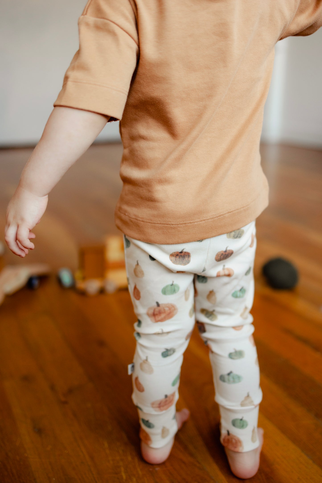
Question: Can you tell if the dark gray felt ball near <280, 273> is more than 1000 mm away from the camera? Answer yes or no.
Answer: Yes.

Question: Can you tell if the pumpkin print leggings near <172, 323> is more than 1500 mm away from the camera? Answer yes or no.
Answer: No.

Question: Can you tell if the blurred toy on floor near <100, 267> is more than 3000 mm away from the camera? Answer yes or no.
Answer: No.

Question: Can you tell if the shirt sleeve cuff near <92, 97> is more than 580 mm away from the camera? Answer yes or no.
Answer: Yes.

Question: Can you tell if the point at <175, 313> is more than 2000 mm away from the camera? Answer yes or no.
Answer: No.

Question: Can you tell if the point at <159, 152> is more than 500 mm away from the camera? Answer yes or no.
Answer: Yes.

